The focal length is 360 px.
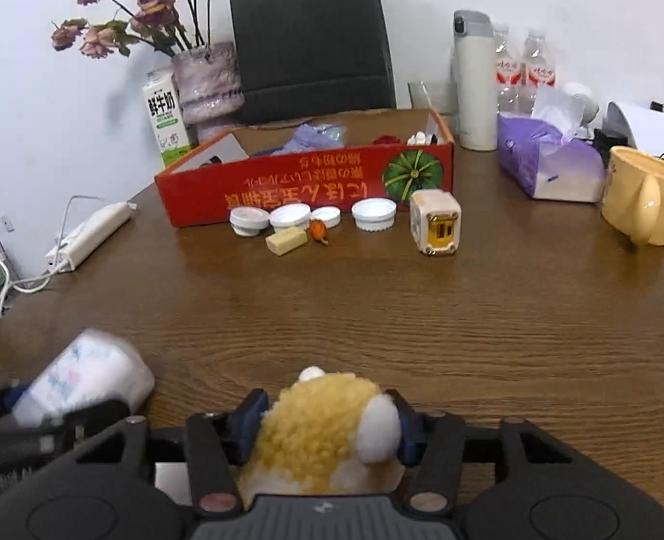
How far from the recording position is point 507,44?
0.477 meters

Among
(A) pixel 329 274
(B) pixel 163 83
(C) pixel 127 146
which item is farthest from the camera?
(C) pixel 127 146

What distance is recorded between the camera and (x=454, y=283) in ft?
0.809

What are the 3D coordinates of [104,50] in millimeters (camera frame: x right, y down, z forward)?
(-390, -401, 444)

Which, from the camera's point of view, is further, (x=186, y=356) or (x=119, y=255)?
(x=119, y=255)

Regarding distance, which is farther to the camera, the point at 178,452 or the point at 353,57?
the point at 353,57

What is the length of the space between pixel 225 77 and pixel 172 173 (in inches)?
11.27

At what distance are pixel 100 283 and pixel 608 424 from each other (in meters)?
0.453

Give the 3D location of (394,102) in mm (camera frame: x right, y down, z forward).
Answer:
(101, -275, 535)

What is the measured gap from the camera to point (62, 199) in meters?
0.935

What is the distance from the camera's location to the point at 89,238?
0.402 meters

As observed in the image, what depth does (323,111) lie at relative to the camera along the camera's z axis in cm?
55.8

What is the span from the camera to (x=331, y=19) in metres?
0.464

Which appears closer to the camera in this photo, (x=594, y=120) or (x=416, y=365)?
(x=416, y=365)

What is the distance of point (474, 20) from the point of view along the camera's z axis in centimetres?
39.6

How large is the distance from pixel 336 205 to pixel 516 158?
22.1 cm

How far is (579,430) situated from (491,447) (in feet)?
0.345

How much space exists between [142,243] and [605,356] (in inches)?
18.42

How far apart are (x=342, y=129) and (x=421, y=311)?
352mm

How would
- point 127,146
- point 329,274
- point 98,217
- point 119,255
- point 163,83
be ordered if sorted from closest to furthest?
point 329,274 < point 119,255 < point 98,217 < point 163,83 < point 127,146

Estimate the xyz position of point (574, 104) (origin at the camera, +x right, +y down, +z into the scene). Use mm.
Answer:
(272, -197, 306)

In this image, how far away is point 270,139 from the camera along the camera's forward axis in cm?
54.8

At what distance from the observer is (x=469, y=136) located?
50.9 centimetres
